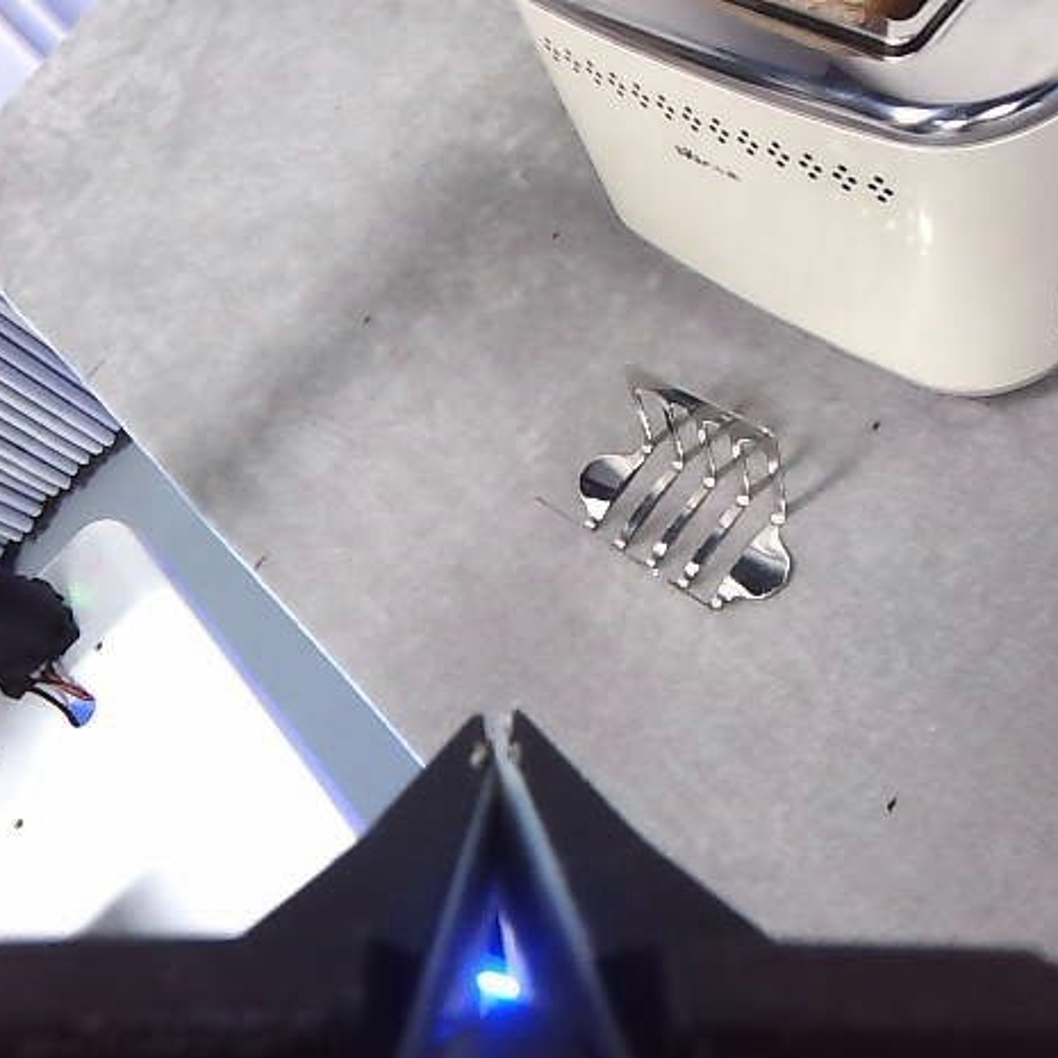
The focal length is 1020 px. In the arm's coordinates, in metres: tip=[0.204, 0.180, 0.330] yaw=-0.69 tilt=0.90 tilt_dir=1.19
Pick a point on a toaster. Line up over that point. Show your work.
Toaster: at (938, 183)
Where the gripper would land: (787, 981)
Gap right in the picture ≈ 0.087 m
Gap up in the picture ≈ 0.212 m
Picture right, in the arm's axes = (cos(yaw), sin(yaw)) = (cos(-0.69), sin(-0.69)) = (0.771, -0.637)
Picture up, in the arm's axes = (-sin(yaw), cos(yaw)) = (0.637, 0.771)
Move = gap right * picture right + gap up * picture up = 0.087 * (0.771, -0.637) + 0.212 * (0.637, 0.771) = (0.202, 0.108) m
Goal = tip + move = (0.204, 0.180) + (0.202, 0.108) = (0.406, 0.288) m
Length of the move = sqrt(0.202^2 + 0.108^2) = 0.229 m
Lined up before the move (within 0.02 m)? 0.229 >= 0.02, so no
